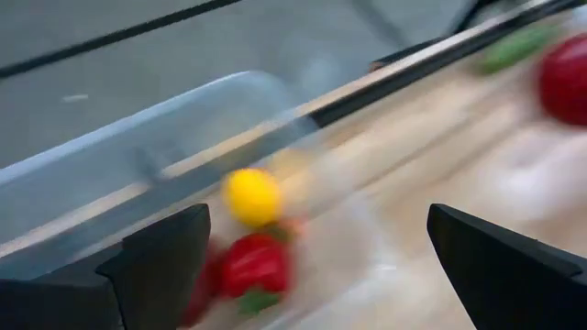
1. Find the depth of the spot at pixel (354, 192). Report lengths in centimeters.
36.2cm
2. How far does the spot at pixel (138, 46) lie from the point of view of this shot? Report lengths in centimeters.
151.1cm
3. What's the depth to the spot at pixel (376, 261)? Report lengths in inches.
13.0in
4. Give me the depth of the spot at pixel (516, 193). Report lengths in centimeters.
37.7cm
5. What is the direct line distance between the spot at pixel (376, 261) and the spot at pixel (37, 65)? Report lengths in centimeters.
182.7cm
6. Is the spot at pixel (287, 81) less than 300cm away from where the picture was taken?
yes
